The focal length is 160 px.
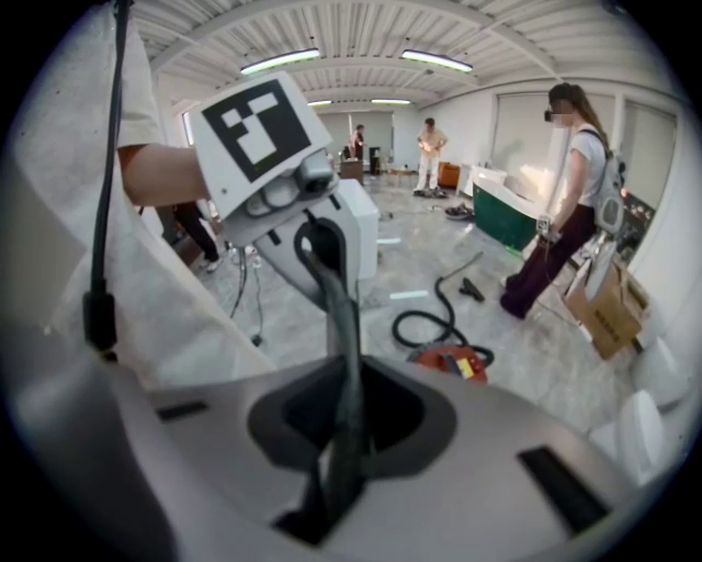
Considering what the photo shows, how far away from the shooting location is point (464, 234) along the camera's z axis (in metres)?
1.96

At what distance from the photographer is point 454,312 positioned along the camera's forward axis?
42.30 inches

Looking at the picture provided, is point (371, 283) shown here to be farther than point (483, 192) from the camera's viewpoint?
No

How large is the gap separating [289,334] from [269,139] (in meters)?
1.13

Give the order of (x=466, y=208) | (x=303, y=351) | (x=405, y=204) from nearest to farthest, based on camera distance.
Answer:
(x=303, y=351), (x=466, y=208), (x=405, y=204)

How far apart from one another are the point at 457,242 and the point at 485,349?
4.908 ft

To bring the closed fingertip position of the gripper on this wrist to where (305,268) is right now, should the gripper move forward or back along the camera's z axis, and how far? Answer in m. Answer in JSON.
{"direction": "forward", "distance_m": 0.034}

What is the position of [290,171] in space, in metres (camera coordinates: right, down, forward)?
(-0.052, -0.080, 0.110)

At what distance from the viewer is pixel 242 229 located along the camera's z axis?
0.11 m

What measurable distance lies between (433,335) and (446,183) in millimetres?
4563

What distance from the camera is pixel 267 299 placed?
1.26 m

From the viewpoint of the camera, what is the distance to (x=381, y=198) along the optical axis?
10.565 ft

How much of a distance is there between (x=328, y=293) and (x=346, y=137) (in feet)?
22.94

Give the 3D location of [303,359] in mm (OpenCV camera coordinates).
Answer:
(-320, 509, 895)

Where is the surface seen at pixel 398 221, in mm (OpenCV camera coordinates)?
(610, -777, 2286)

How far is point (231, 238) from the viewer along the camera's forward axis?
11.2 cm

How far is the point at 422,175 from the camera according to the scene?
330.0 centimetres

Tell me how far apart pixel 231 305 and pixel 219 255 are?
114.7cm

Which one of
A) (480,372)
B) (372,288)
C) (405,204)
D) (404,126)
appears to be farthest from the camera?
(404,126)

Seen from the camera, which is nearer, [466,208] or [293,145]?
[293,145]

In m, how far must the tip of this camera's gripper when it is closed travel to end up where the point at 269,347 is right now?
1.10

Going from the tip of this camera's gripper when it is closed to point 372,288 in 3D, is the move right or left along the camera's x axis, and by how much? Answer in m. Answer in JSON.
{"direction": "right", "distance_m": 0.134}

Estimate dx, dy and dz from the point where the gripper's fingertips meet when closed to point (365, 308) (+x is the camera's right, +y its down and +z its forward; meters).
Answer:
(0.072, 0.193, 1.051)

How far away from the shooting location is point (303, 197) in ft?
0.42

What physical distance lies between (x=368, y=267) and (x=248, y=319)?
1.05 m

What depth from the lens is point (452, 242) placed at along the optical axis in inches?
71.31
